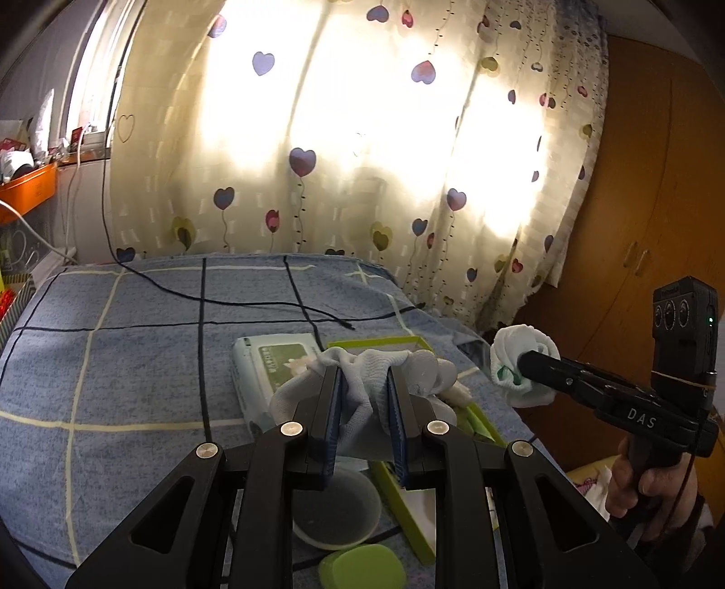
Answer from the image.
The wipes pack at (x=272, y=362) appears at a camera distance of 0.25 m.
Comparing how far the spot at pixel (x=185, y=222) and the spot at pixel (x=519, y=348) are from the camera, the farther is the spot at pixel (x=185, y=222).
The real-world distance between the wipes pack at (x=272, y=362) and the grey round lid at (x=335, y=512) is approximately 0.15 m.
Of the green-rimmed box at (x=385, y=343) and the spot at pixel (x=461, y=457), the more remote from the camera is the green-rimmed box at (x=385, y=343).
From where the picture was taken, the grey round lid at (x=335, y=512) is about 0.16 m away.
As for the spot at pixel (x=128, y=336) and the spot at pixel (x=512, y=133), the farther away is the spot at pixel (x=512, y=133).
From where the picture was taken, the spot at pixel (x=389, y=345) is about 0.39 m away.
